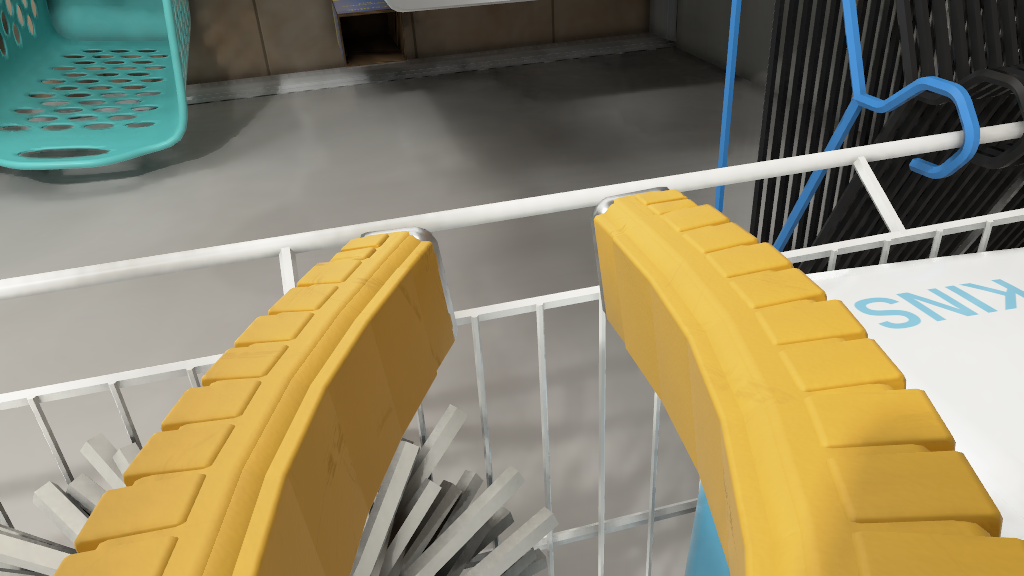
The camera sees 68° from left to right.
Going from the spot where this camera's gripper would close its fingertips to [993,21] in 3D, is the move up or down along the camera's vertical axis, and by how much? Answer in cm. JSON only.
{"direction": "up", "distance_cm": 14.8}

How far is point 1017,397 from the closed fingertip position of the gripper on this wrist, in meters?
0.16

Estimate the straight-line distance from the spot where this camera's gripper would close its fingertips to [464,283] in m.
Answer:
0.72

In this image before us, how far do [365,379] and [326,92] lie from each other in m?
1.64

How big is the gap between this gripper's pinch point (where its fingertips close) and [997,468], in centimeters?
13.8

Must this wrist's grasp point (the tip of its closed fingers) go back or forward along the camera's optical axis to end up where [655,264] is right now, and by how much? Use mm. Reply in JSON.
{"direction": "back", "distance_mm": 37}

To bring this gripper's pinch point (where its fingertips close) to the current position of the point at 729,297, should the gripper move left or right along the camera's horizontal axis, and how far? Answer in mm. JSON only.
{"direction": "right", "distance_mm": 30}

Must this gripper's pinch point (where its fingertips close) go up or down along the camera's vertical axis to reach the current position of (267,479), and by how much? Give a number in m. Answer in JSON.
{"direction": "down", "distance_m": 0.027}

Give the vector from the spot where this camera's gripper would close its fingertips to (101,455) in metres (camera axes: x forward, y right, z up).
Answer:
(0.083, -0.138, -0.058)

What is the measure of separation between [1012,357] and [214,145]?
1.37 m

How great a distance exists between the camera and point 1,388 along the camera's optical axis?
752 mm

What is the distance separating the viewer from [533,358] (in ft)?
2.45

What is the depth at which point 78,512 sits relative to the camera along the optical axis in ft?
0.82

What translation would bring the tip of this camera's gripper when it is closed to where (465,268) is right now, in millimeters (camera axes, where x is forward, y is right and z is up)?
(750, -58, 21)

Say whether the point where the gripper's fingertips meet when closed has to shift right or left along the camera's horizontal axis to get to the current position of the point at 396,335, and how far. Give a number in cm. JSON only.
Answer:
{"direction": "left", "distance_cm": 2.4}

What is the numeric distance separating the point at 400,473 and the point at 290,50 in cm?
167.5

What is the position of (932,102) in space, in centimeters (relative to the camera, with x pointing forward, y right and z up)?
(40.7, 22.6, 10.0)

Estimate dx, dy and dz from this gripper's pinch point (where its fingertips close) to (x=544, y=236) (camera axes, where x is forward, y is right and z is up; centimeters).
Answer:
(81.4, 4.0, 6.4)

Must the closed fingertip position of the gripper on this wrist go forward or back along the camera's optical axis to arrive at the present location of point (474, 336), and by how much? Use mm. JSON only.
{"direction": "forward", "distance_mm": 119}

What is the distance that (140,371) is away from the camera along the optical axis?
0.863 feet
